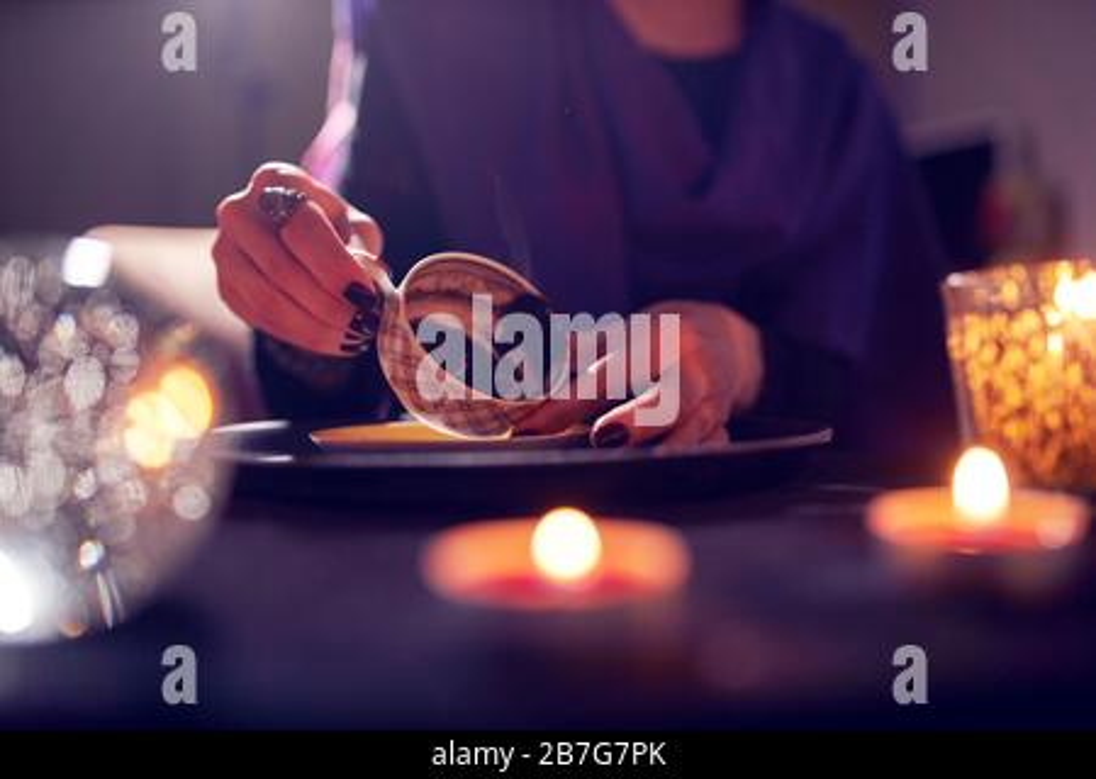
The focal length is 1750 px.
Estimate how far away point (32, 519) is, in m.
0.299
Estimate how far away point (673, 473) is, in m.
0.311
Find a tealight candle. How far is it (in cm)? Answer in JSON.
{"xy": [556, 561], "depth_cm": 26.8}
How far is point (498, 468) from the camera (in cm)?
30.4
